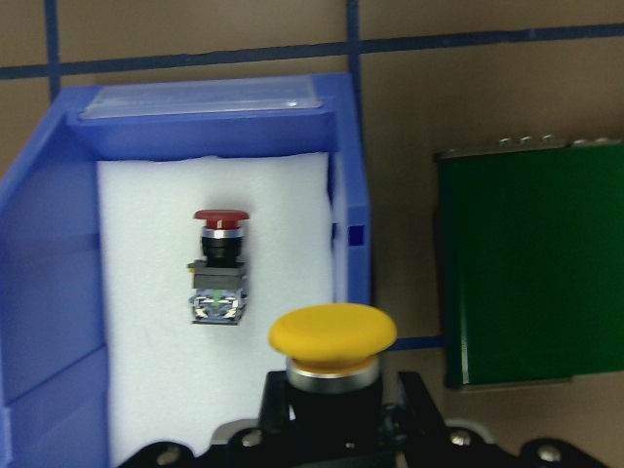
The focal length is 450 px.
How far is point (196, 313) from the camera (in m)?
0.311
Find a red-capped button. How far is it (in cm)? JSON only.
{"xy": [217, 218], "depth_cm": 30.0}
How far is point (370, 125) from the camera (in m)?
0.360
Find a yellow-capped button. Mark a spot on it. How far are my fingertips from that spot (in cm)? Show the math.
Where the fingertips would meet: pixel (349, 398), depth ~ 16.0 cm
Yellow-capped button: pixel (330, 336), depth ~ 13.6 cm
Ahead = object depth - fingertip depth = 13.6 - 16.0 = -2.4 cm
Right of the fingertips ~ -0.8 cm
Down from the fingertips ~ -2.7 cm
Total distance = sqrt(ahead**2 + right**2 + down**2) = sqrt((-2.4)**2 + (-0.8)**2 + (-2.7)**2) = 3.7 cm
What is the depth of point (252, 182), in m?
0.332
